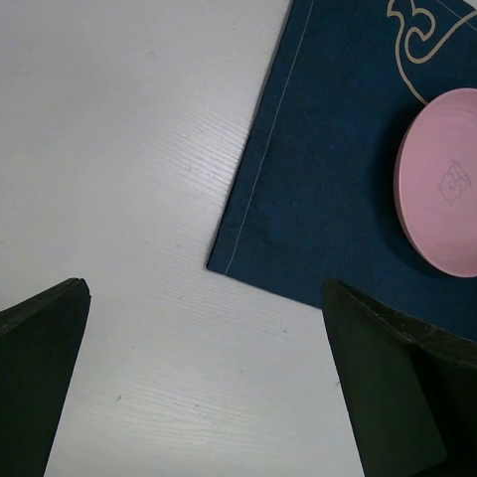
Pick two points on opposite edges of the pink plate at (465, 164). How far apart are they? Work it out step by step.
Physical size: about 19.9 cm
Edges: (464, 88), (464, 276)
Apparent size = 276 - 88 = 188 px
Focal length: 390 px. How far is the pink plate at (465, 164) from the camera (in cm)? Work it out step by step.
Distance = focal length * physical size / apparent size = 390 * 19.9 / 188 = 41.3 cm
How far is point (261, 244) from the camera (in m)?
0.36
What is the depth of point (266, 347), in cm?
37.3
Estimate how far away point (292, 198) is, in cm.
37.1
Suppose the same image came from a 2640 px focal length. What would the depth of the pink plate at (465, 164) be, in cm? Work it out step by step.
Distance = focal length * physical size / apparent size = 2640 * 19.9 / 188 = 279.4 cm
